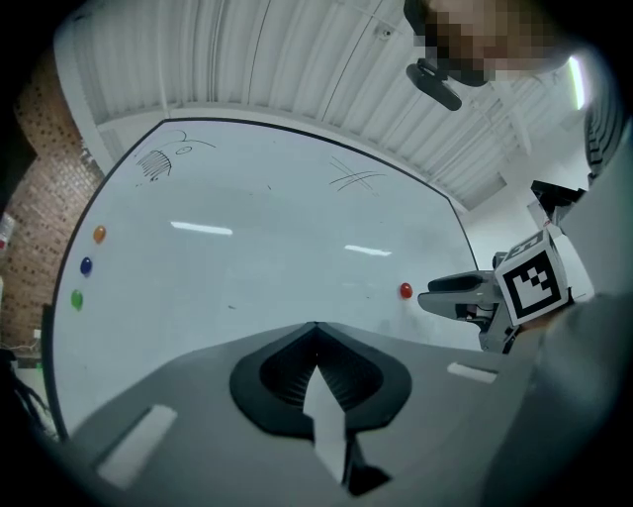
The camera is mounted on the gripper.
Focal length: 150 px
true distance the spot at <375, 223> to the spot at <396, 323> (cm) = 20.3
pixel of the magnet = <406, 291>
